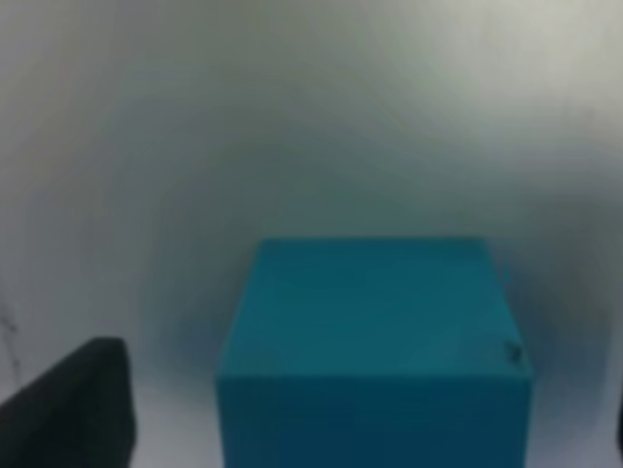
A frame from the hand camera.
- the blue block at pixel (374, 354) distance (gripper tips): 3.2 cm.
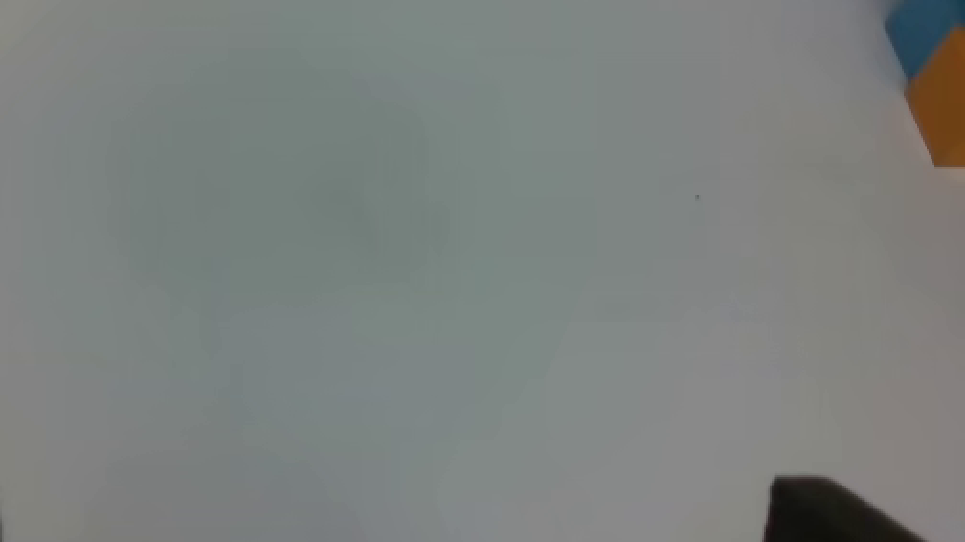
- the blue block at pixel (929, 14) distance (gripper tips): 43.3 cm.
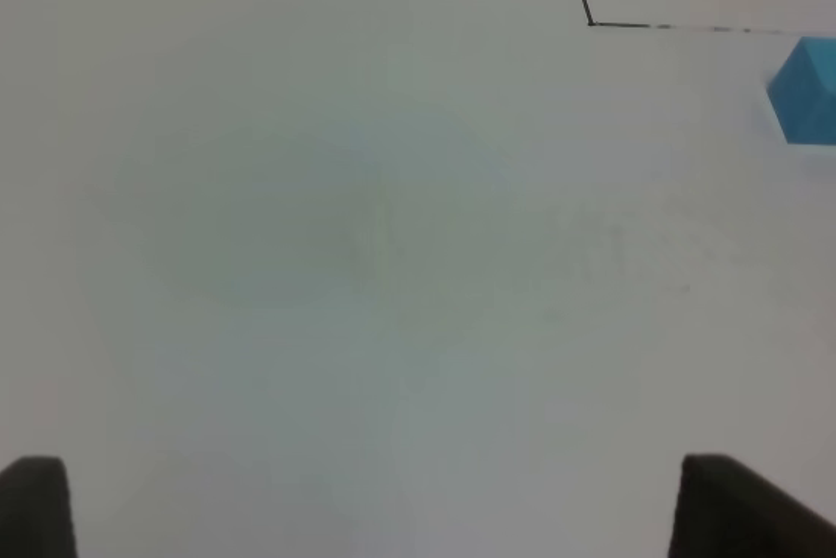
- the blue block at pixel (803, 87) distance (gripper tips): 42.9 cm.
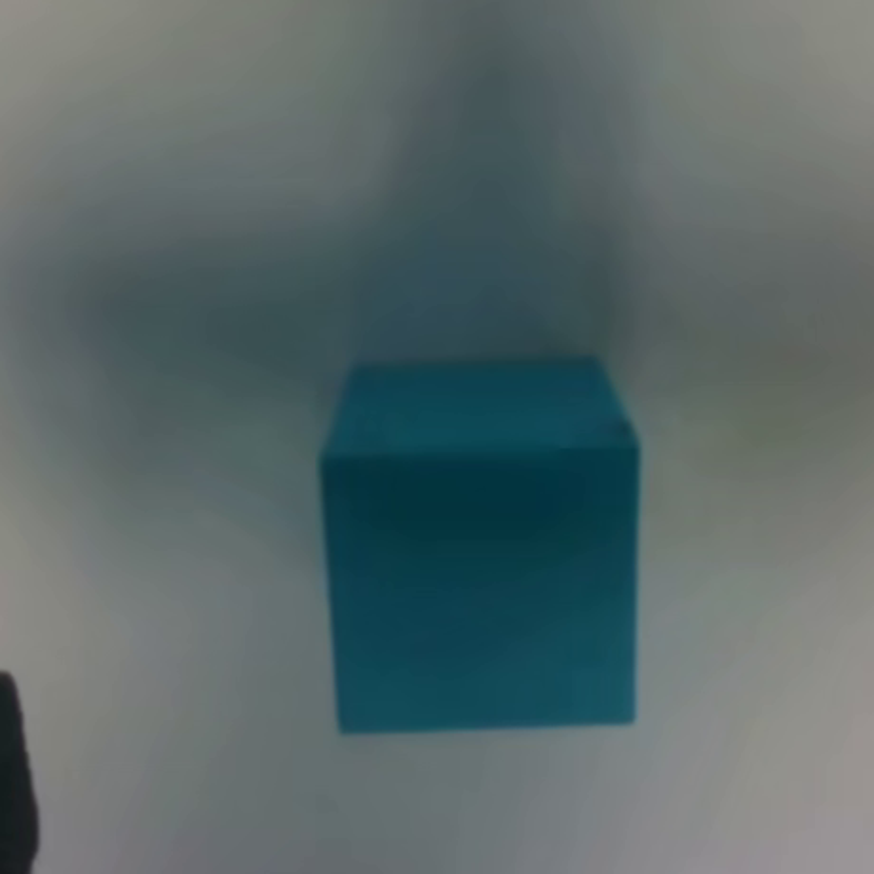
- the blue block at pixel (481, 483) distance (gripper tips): 3.1 cm.
